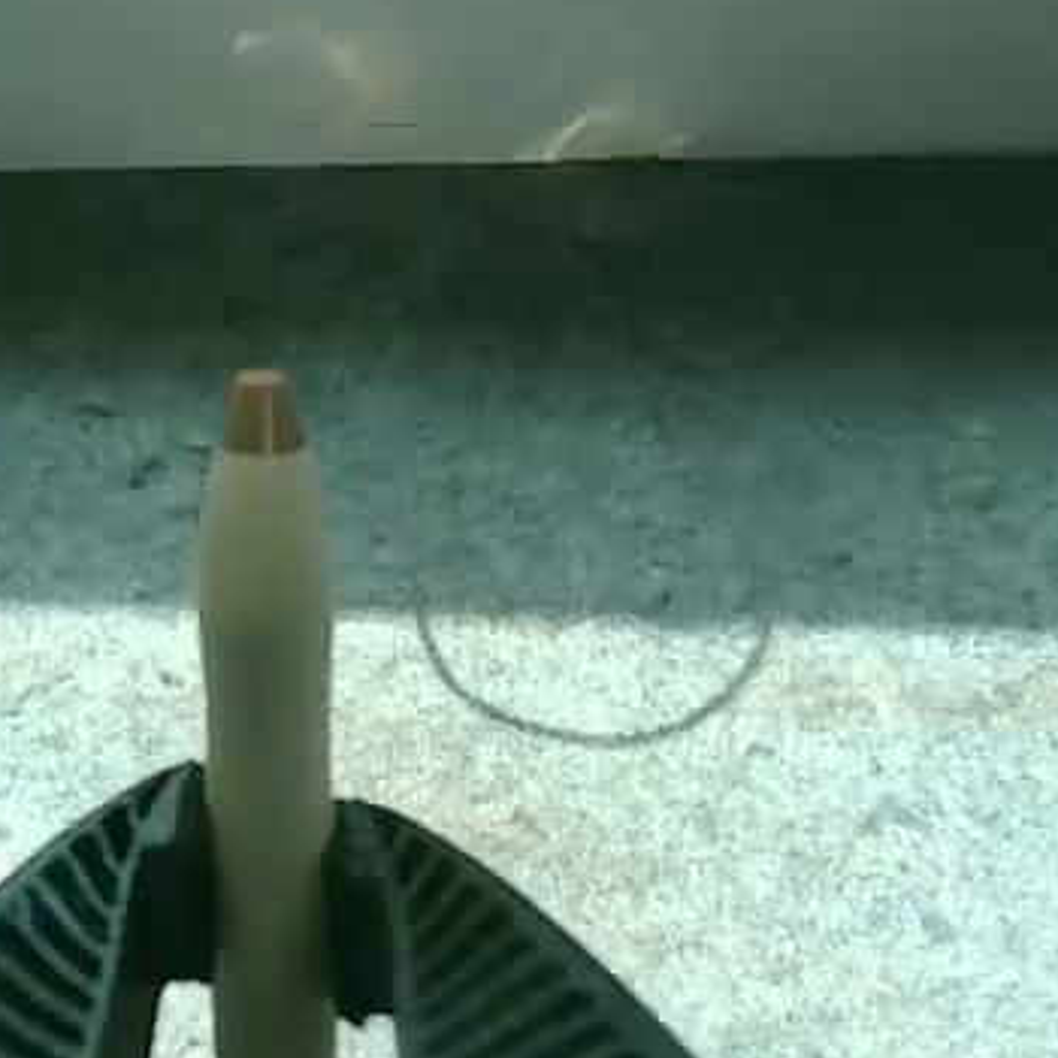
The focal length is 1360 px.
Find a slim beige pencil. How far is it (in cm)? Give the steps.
Position in the image: (264, 627)
Endpoints: (213, 829), (330, 827)
Size in the image = sqrt((330 - 213)^2 + (829 - 827)^2) = 117 px
Actual size ≈ 1.0 cm
Distance from the camera = focal length * actual size / size in the image = 1360 * 1.0 / 117 = 11.6 cm
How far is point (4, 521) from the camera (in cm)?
38.2
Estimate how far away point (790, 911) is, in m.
0.290
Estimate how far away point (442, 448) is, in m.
0.380
